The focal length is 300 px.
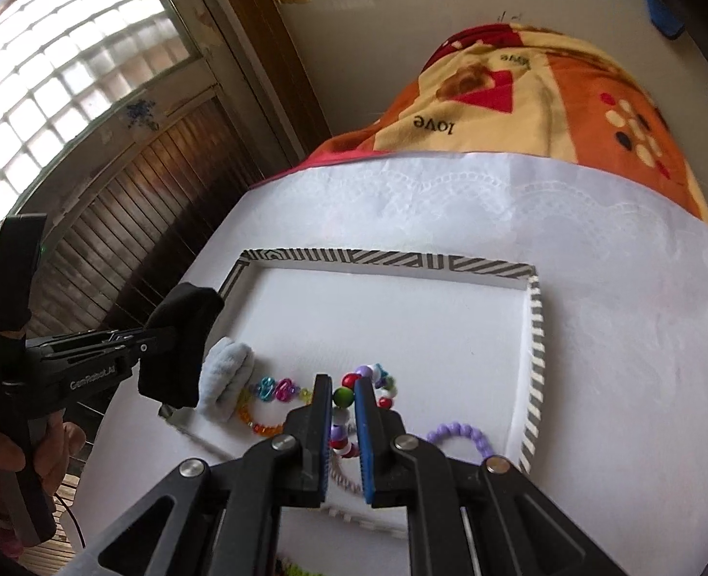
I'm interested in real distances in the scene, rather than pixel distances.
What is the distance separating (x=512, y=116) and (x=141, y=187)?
22.85 inches

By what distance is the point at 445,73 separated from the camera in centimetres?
38.1

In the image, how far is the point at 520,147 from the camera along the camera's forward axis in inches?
10.74

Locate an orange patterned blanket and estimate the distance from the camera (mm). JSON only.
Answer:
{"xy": [521, 92], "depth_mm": 289}

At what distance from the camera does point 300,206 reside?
0.389 m

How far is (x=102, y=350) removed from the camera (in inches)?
4.69

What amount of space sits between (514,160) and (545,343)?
0.640 ft

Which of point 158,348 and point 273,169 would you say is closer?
point 158,348

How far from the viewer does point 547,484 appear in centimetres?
15.3

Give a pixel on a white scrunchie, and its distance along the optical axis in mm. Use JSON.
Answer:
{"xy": [228, 376], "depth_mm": 255}

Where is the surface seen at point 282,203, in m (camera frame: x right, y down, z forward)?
(-0.102, -0.122, 0.408)

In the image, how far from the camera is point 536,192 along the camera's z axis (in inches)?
10.10

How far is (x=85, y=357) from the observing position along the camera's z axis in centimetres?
10.5

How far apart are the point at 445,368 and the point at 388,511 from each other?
12.7 centimetres

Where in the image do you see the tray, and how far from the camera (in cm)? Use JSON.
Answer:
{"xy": [386, 259], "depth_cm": 29.1}

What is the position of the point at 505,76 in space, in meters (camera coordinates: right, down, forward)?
(0.242, -0.337, 0.335)

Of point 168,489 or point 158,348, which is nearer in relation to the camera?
point 168,489

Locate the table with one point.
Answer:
(618, 364)

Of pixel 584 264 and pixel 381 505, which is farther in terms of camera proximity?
pixel 584 264

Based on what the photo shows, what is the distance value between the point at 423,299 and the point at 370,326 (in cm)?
5.7

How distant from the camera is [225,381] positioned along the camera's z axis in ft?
0.826
